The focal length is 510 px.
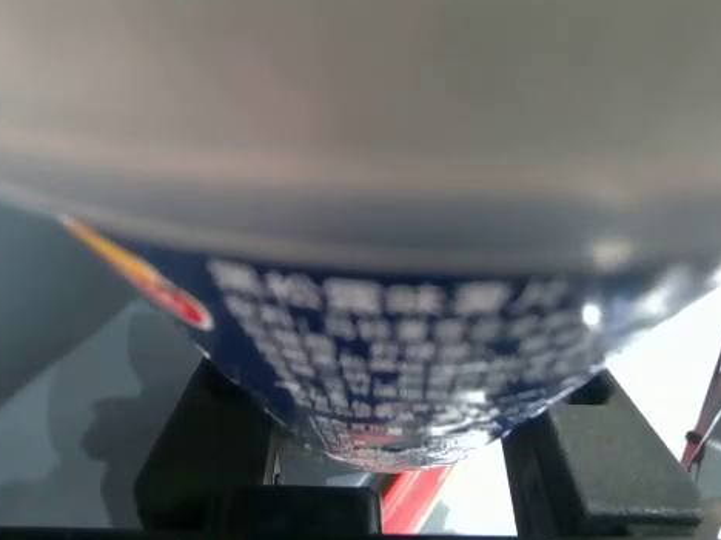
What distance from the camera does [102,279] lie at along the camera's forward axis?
0.232 meters

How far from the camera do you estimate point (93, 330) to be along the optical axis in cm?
21.6

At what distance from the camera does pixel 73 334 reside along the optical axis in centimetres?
21.3

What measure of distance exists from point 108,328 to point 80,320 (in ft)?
0.042

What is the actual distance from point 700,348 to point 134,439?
1.472 ft

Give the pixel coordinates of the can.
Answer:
(362, 223)

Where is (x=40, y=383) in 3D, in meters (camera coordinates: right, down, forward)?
(-0.130, 0.046, 0.198)

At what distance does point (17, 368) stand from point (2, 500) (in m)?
0.052

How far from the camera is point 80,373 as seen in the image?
0.671 feet

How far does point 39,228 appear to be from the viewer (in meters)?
0.242

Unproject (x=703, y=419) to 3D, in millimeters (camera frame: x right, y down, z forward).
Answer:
(262, 115, 388)

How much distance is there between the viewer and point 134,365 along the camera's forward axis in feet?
0.691

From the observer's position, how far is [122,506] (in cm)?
17.8

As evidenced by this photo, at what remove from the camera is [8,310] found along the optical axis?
21.4 cm
